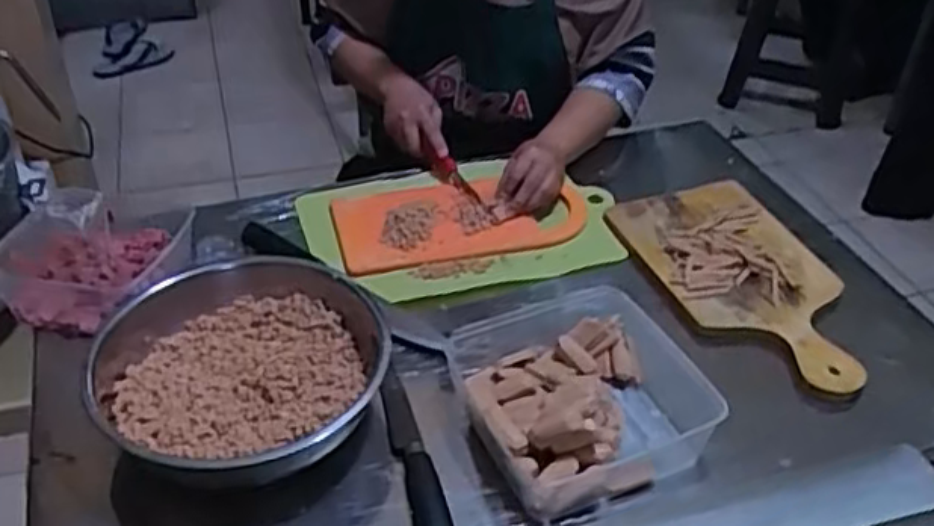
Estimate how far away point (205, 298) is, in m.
0.79
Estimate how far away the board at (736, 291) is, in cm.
98.6
